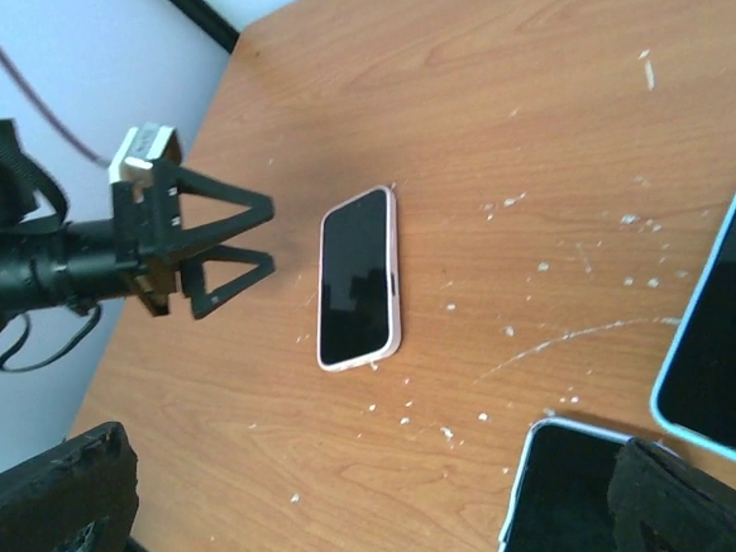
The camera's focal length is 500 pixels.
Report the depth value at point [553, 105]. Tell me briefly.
360 millimetres or so.
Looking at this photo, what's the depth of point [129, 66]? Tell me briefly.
744 millimetres, roughly.
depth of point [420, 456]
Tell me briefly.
314 millimetres, roughly.
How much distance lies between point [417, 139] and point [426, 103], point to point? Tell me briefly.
Close to 40 millimetres.
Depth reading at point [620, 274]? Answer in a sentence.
It's about 283 millimetres away.
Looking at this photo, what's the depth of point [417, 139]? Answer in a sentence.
The depth is 436 millimetres.
